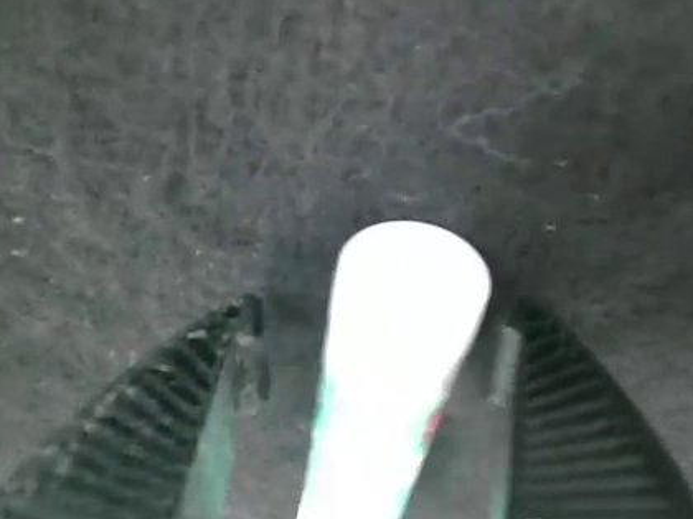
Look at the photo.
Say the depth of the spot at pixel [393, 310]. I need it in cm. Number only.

11.1

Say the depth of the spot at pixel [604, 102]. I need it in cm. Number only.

8.9

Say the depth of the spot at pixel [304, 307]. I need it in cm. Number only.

12.4

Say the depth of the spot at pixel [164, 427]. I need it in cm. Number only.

10.0

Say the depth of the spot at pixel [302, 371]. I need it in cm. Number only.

13.6

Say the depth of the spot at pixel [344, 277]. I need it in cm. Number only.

11.4

